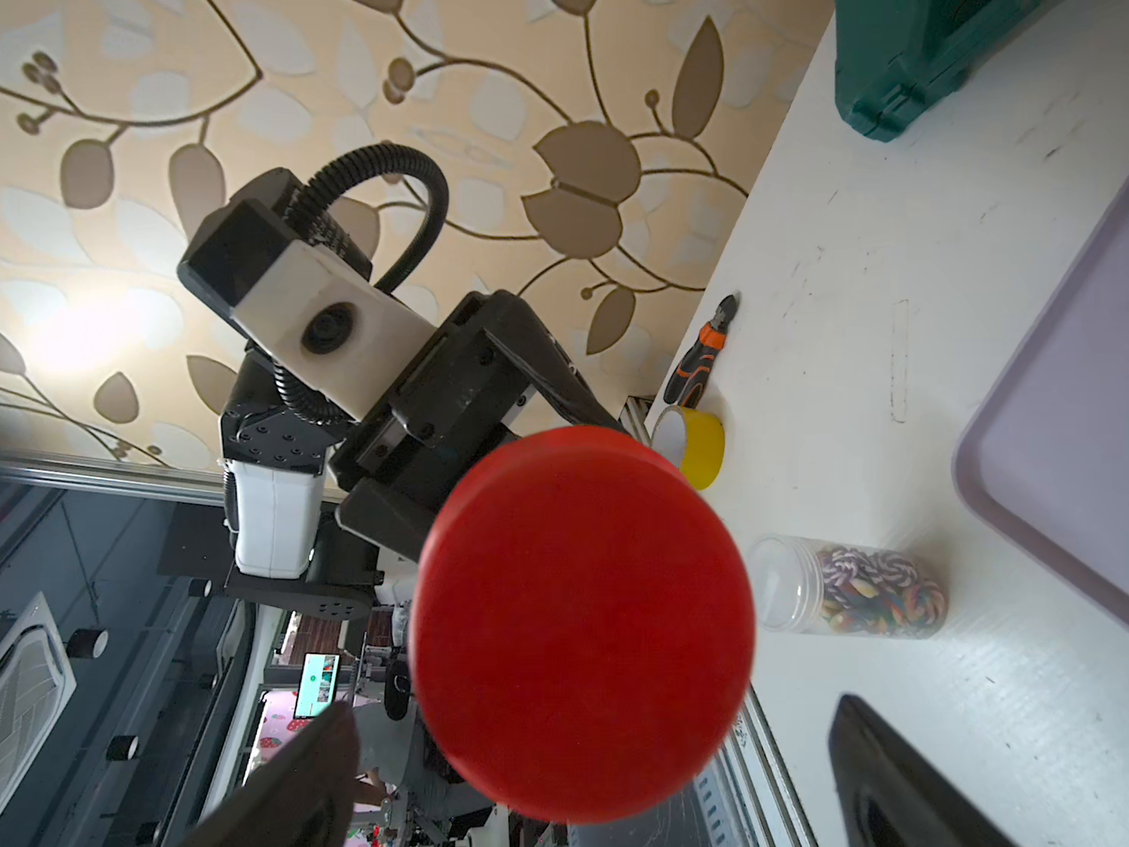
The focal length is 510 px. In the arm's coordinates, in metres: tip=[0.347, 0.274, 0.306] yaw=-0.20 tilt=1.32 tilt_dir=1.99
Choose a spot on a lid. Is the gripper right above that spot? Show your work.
Lid: pixel (581, 619)
Going straight down, the gripper lands at: (583, 732)
Gap right in the image ≈ 0.004 m
Gap up in the image ≈ 0.018 m
Image right, in the arm's axes = (cos(yaw), sin(yaw)) = (cos(-0.20), sin(-0.20)) = (0.980, -0.199)
Image up, in the arm's axes = (-sin(yaw), cos(yaw)) = (0.199, 0.980)
Move = gap right * image right + gap up * image up = 0.004 * (0.980, -0.199) + 0.018 * (0.199, 0.980) = (0.008, 0.017) m
New position = tip + move = (0.347, 0.274) + (0.008, 0.017) = (0.355, 0.291) m
Distance to move = sqrt(0.008^2 + 0.017^2) = 0.019 m
Lined up (within 0.02 m)? 0.019 < 0.02, so yes
